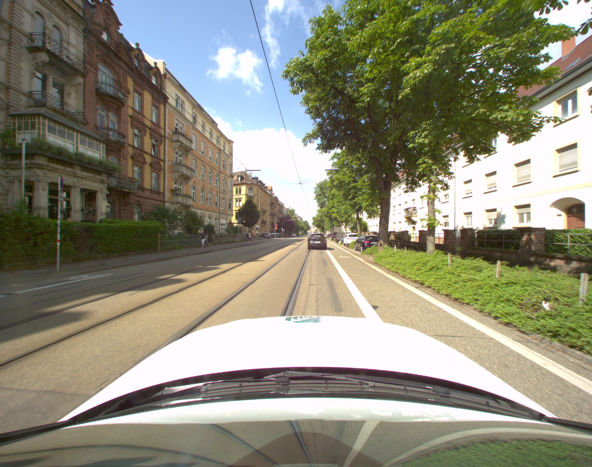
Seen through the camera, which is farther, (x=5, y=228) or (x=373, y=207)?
(x=373, y=207)

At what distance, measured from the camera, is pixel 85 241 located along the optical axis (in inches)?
450

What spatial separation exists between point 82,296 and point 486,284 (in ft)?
30.3

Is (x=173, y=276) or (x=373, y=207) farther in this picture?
(x=373, y=207)

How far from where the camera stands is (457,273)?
6.03 meters

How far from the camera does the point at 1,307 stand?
14.5 feet

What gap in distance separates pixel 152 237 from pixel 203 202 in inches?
813

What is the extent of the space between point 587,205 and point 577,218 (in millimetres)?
1471

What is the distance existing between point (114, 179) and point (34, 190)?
4964 mm

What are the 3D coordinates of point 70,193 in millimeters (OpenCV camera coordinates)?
(-16551, -2738, 15998)

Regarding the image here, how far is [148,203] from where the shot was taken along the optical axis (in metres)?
23.4

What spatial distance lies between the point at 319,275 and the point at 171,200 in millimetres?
25580

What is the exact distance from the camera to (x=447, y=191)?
80.4ft

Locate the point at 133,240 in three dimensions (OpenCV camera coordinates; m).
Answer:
(-10.64, 0.54, 14.14)

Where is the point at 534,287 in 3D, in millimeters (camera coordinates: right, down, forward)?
(4291, 1010, 4061)

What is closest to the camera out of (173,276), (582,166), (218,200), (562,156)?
(173,276)

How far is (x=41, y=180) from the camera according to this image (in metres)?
12.6

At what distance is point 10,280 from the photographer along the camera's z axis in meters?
7.12

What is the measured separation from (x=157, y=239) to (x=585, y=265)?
21.4m

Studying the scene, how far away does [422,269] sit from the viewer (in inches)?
272

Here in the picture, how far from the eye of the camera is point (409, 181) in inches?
644

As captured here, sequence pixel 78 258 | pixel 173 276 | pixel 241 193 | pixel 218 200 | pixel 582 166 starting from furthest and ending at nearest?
pixel 241 193 > pixel 218 200 > pixel 582 166 > pixel 78 258 > pixel 173 276
